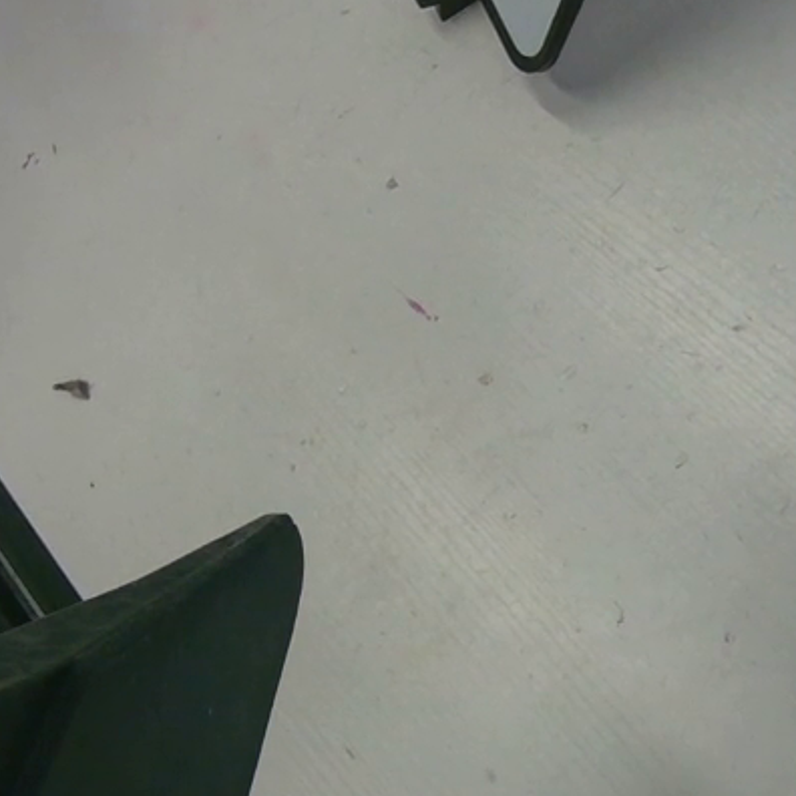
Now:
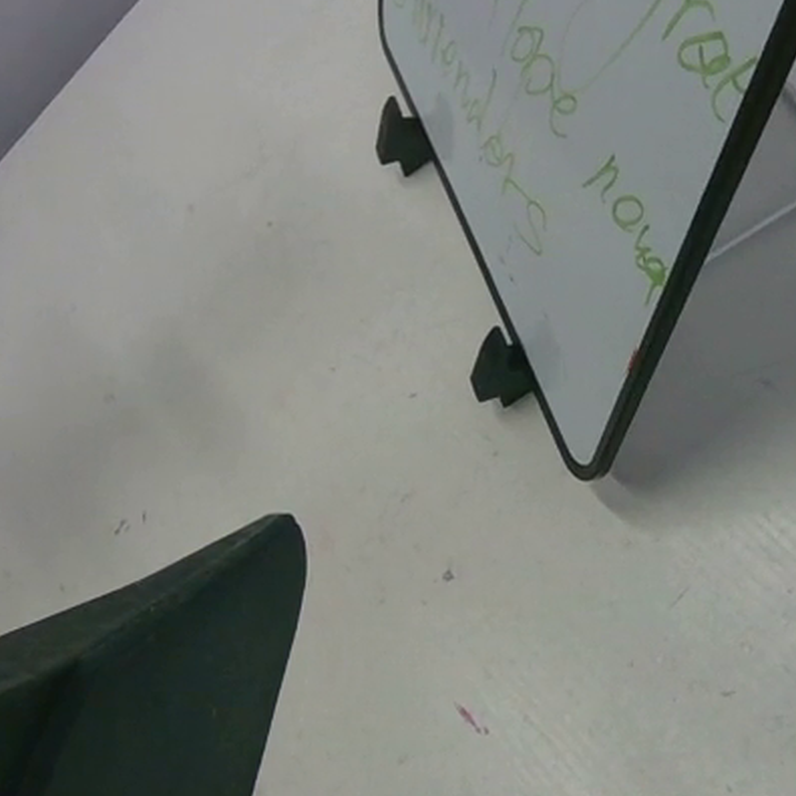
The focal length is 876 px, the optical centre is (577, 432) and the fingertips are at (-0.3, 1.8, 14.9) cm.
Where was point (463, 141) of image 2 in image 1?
out of view
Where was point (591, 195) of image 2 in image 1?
out of view
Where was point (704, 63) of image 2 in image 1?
out of view
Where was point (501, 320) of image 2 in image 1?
out of view
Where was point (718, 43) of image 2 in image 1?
out of view
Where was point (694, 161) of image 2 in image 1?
out of view
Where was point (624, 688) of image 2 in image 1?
[566, 271]
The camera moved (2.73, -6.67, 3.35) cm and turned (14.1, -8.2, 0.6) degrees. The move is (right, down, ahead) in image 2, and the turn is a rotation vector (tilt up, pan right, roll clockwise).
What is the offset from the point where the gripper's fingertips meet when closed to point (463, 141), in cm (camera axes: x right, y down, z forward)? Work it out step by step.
In image 1: out of view, so can't triangulate
Estimated depth ≈ 36.2 cm
Right of the camera = (x - centre x) · depth / focal length = (463 - 577) · 36.2 / 876 = -4.7 cm
Down from the camera = (y - centre y) · depth / focal length = (141 - 432) · 36.2 / 876 = -12.0 cm
Offset = (right, down, depth) - fingertips = (-4.7, -12.0, 36.2) - (-0.3, 1.8, 14.9) = (-4.4, -13.8, 21.3) cm
If I closed now, would that point be between the fingertips? no
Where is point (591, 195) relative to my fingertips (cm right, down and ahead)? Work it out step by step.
In image 1: out of view, so can't triangulate
Estimated depth ≈ 26.5 cm
Right of the camera = (x - centre x) · depth / focal length = (591 - 577) · 26.5 / 876 = 0.4 cm
Down from the camera = (y - centre y) · depth / focal length = (195 - 432) · 26.5 / 876 = -7.2 cm
Offset = (right, down, depth) - fingertips = (0.4, -7.2, 26.5) - (-0.3, 1.8, 14.9) = (0.7, -9.0, 11.6) cm
If I closed now, would that point be between the fingertips? no
